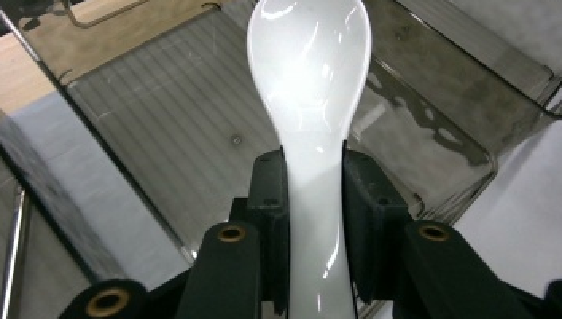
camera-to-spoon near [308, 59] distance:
90 mm
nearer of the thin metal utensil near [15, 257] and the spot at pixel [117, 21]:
The thin metal utensil near [15, 257]
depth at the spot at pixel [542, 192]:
267 mm
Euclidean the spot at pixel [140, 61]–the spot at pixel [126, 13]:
36 mm
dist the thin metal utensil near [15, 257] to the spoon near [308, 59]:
217 mm
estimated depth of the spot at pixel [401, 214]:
73 mm
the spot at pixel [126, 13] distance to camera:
263 mm
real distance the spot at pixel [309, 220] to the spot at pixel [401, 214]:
27 mm
